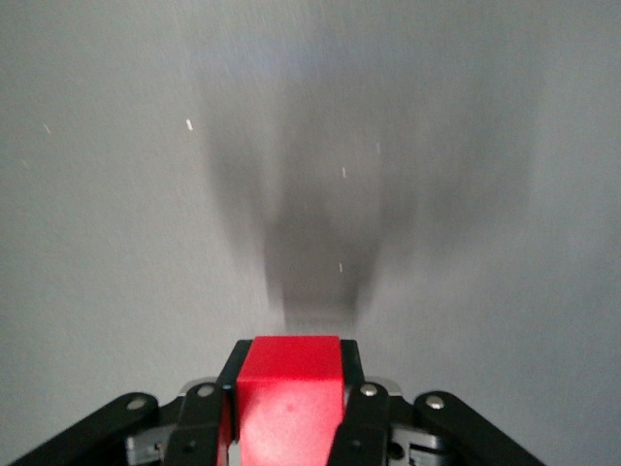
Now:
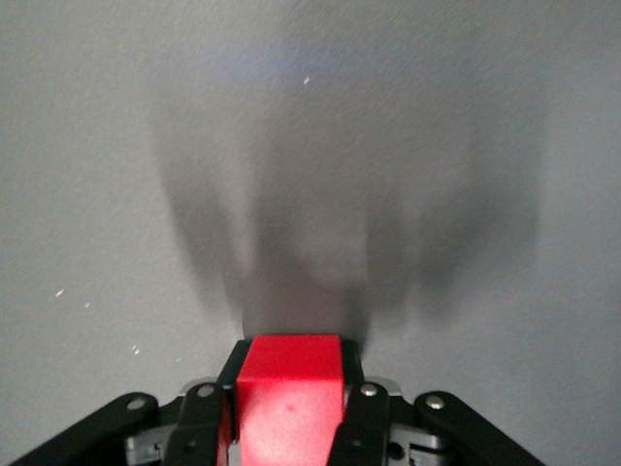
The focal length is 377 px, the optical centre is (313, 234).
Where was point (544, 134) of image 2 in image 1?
[508, 318]
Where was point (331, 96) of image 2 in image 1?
[357, 284]
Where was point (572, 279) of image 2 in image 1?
[524, 413]
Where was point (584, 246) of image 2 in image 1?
[533, 392]
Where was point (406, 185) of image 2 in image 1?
[406, 345]
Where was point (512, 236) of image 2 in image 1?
[481, 382]
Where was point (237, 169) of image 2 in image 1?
[283, 327]
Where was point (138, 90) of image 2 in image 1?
[214, 270]
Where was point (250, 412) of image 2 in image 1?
moved
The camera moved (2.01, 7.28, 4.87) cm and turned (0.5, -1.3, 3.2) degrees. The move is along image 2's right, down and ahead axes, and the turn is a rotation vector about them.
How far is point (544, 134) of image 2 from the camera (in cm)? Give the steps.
Same point in image 1: (508, 318)
Lens distortion: small
With the camera's turn undone = (508, 318) rotated by (-0.5, 1.3, -3.2) degrees = (524, 311)
Parallax in y = 311 - 134 = 177 px
Pixels from centre = 311 - 234 = 77 px
Depth = (focal length * move down - pixels from centre * move ahead) / parallax = (377 * 7.28 - 77 * 4.87) / 177 = (2744.56 - 374.99) / 177 = 2369.57 / 177 = 13.4 cm
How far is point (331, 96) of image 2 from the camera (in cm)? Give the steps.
Same point in image 1: (357, 284)
Lens distortion: small
With the camera's turn undone = (357, 284) rotated by (-0.5, 1.3, -3.2) degrees = (369, 285)
Parallax in y = 285 - 96 = 189 px
Pixels from centre = 285 - 234 = 51 px
Depth = (focal length * move down - pixels from centre * move ahead) / parallax = (377 * 7.28 - 51 * 4.87) / 189 = (2744.56 - 248.37) / 189 = 2496.19 / 189 = 13.2 cm
